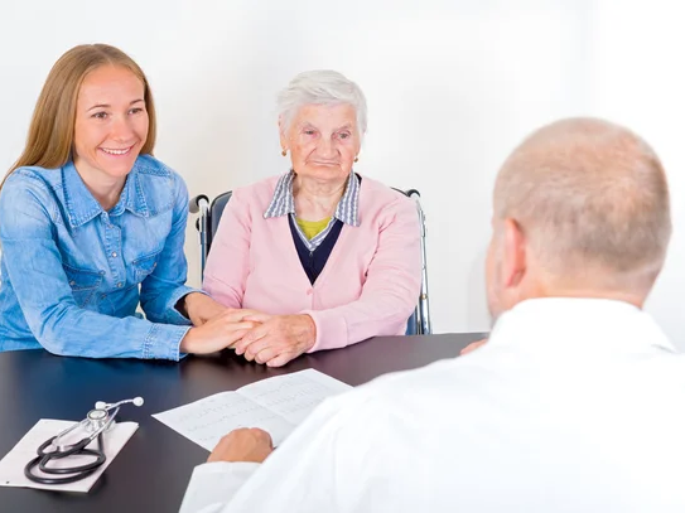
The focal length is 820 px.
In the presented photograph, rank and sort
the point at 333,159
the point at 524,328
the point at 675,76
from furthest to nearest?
1. the point at 675,76
2. the point at 333,159
3. the point at 524,328

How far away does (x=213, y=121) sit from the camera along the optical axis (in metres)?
3.29

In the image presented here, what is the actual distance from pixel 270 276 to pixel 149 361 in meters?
0.58

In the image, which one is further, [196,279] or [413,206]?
[196,279]

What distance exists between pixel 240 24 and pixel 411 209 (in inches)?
52.1

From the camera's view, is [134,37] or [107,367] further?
[134,37]

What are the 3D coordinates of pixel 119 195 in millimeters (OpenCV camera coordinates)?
(-574, -156, 2091)

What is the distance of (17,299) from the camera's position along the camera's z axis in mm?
2032

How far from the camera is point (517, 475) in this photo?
0.80 m

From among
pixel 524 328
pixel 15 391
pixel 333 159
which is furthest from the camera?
pixel 333 159

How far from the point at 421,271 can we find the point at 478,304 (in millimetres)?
1186

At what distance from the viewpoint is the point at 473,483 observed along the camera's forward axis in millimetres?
810

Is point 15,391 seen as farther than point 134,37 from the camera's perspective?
No

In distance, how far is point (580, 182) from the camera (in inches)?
33.2

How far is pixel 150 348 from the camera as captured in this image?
174 cm

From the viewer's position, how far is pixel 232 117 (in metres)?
3.30

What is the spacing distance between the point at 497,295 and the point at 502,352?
0.14 metres

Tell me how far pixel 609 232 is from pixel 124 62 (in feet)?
4.89

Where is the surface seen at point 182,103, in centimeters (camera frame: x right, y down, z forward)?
(-64, -61, 327)

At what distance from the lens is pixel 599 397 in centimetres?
80

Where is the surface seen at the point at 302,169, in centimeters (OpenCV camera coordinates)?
(-11, -25, 232)

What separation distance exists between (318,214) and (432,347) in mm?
666

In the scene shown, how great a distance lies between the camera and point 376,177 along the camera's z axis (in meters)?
3.36
